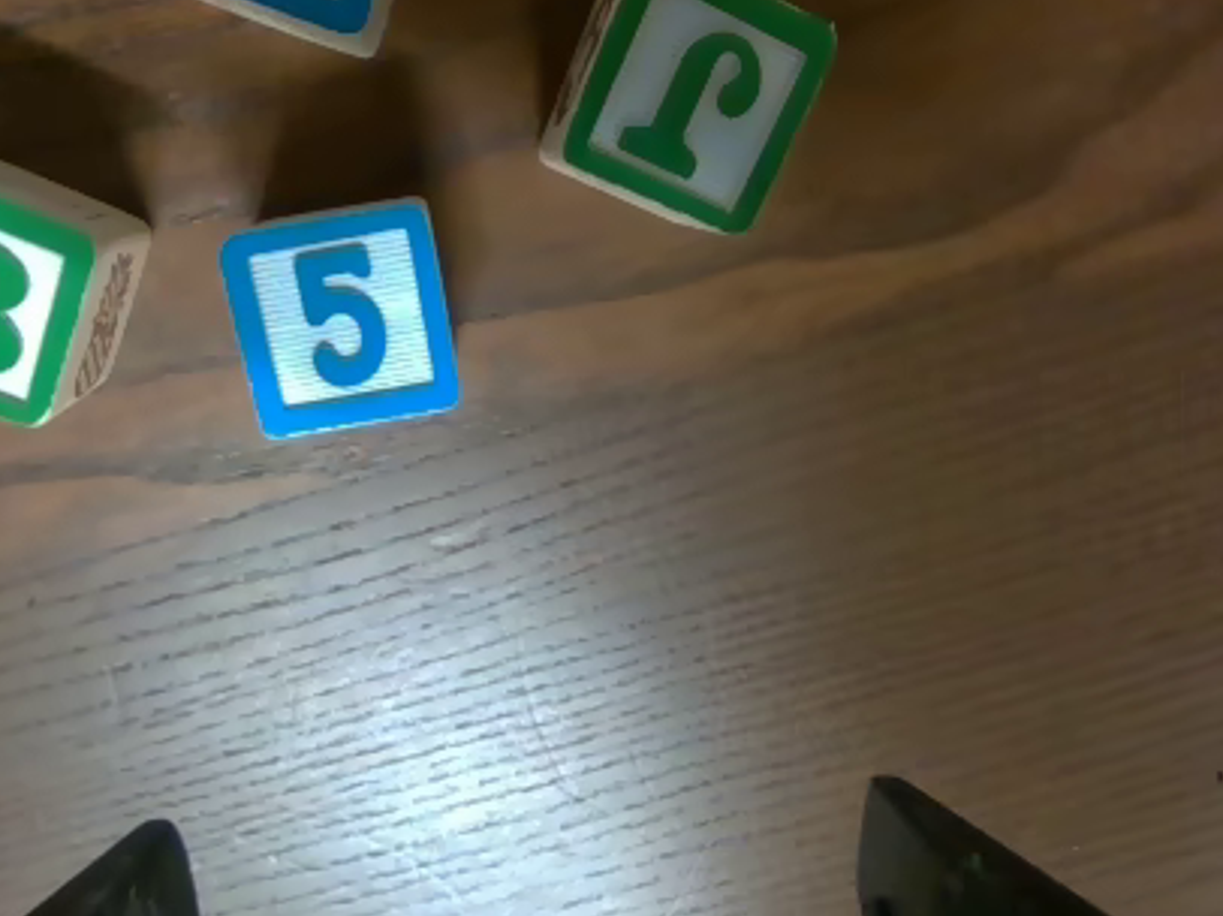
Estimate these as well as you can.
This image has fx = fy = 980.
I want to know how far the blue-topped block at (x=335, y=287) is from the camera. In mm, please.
Approx. 138 mm
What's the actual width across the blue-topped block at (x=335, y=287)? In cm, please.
Approx. 3.0 cm
